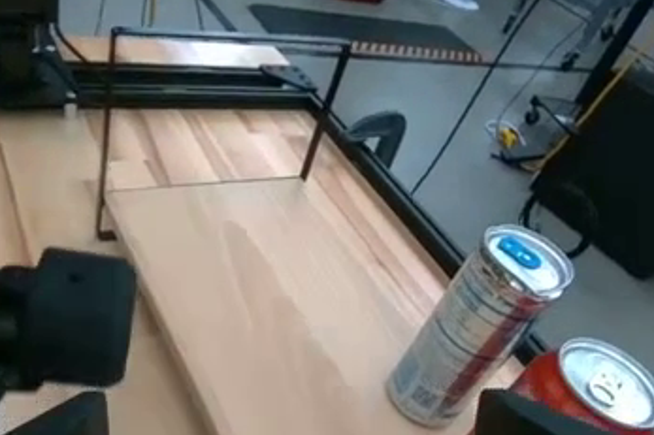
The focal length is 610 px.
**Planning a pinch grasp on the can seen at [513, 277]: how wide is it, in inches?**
The can seen at [513, 277] measures 1.9 in across.

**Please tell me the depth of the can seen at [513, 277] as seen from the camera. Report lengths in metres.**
The can seen at [513, 277] is at a depth of 0.321 m.

